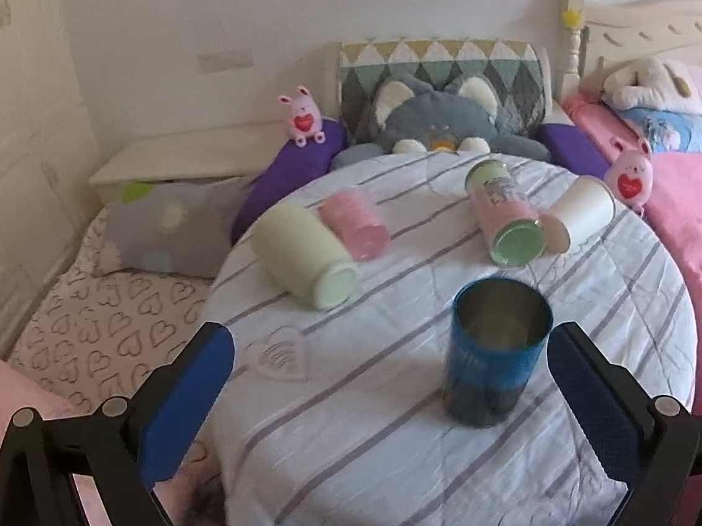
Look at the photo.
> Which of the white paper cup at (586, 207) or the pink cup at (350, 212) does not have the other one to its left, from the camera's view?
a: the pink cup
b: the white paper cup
a
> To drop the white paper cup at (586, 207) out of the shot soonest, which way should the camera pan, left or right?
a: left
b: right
a
